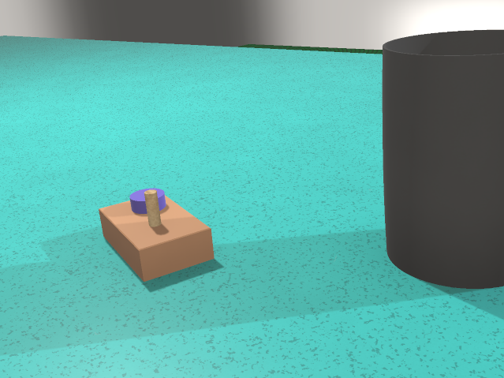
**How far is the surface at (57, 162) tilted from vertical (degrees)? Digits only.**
90

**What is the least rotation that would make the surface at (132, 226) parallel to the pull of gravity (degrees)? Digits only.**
90

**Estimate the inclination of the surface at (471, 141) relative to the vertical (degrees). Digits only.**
1

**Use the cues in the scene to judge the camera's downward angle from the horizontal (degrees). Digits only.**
21

